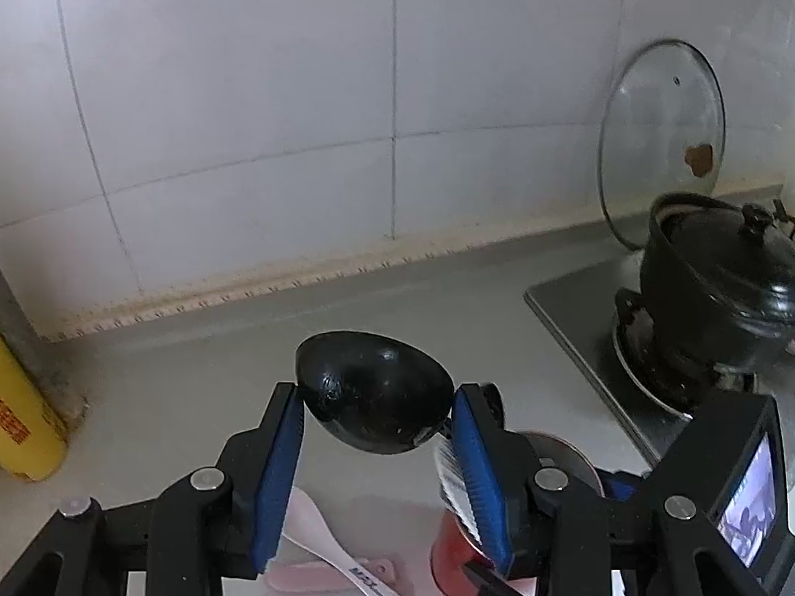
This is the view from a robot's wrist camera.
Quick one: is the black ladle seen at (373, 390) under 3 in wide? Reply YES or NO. YES.
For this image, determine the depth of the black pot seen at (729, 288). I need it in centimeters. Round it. That's 29 cm.
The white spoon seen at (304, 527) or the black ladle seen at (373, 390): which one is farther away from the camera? I think the white spoon.
